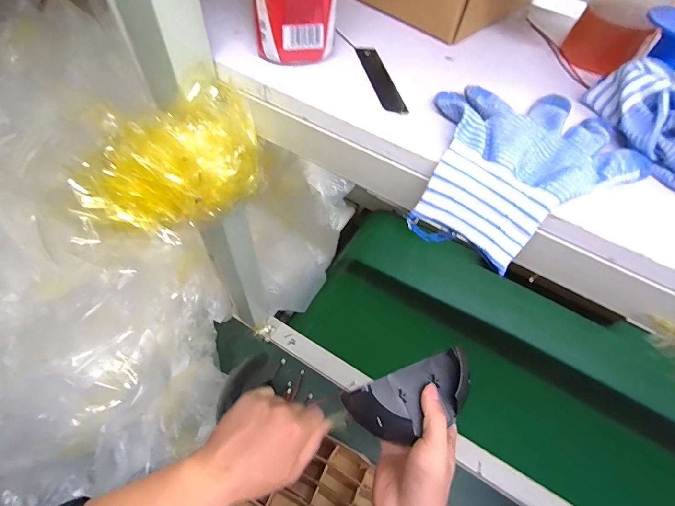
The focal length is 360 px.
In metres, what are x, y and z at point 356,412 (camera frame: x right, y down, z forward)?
(0.018, 0.151, 0.339)

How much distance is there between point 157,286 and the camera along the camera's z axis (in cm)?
59.0

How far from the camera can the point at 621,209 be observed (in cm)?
24.3

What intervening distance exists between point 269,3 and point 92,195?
186 millimetres

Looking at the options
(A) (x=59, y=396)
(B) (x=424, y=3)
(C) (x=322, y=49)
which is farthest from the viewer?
(A) (x=59, y=396)

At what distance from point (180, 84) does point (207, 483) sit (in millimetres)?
321

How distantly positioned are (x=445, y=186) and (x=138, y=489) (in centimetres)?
34.3

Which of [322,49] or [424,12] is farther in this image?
[424,12]

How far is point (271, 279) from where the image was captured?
64.0 cm

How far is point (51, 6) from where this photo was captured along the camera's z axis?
2.205 ft

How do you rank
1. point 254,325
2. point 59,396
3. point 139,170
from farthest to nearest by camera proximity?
point 254,325, point 59,396, point 139,170

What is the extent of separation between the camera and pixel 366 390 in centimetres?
32.5

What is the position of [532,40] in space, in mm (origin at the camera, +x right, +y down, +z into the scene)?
(201, -219, 370)

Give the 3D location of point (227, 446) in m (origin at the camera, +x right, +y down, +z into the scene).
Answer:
(-0.095, 0.167, 0.309)

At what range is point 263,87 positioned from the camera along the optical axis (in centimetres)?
29.2

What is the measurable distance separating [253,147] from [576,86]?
0.984ft

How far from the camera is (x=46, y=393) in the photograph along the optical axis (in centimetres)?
44.6

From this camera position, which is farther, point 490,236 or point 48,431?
point 48,431

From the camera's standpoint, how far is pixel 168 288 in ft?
1.995

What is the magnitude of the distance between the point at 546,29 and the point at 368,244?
58.3cm

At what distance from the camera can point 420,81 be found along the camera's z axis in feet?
1.024

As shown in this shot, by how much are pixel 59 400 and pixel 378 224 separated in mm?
698

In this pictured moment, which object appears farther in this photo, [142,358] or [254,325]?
[254,325]
